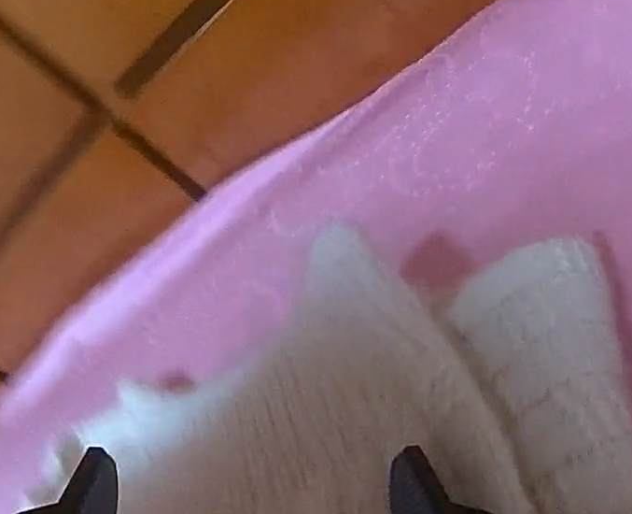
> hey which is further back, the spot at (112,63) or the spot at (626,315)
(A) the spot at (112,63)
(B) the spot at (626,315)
(A)
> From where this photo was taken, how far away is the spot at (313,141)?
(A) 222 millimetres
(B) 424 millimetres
(B)
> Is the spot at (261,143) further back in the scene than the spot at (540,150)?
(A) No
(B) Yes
(B)
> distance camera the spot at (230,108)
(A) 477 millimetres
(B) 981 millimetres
(A)
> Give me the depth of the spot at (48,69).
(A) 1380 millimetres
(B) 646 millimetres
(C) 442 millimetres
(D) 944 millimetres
(C)
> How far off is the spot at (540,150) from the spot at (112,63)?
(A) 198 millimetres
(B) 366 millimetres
(B)
